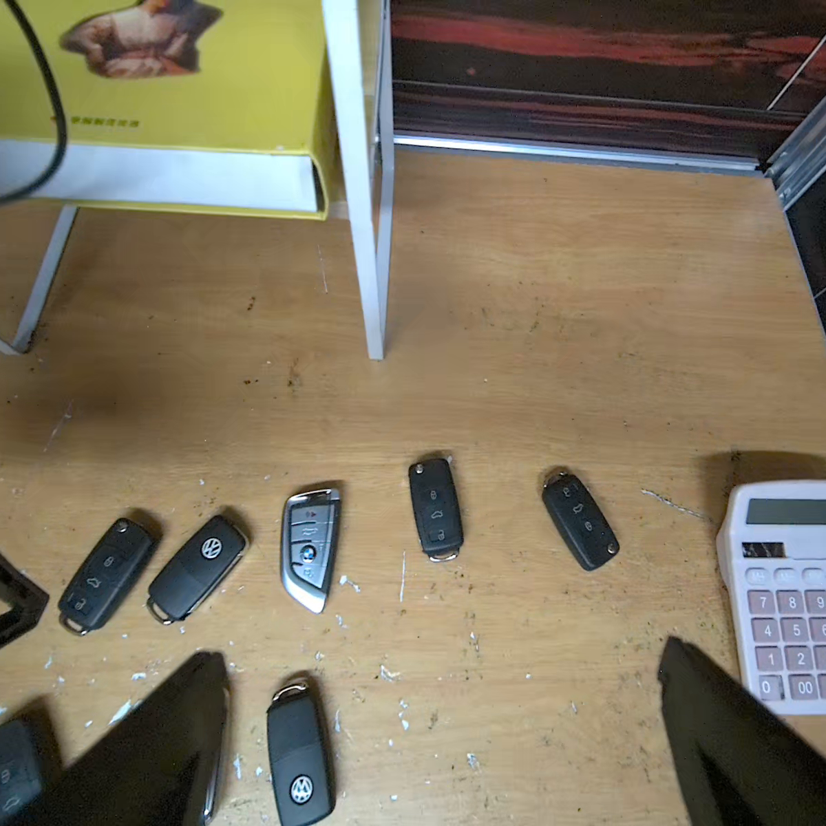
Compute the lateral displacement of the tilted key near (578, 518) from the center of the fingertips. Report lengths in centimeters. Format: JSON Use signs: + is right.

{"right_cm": 10.6}

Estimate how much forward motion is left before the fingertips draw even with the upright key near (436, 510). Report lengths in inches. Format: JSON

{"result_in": 8.2}

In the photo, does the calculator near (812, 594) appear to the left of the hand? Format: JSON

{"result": false}

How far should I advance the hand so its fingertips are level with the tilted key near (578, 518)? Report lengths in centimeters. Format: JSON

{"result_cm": 21.1}

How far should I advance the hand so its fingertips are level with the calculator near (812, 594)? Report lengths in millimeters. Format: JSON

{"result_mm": 176}

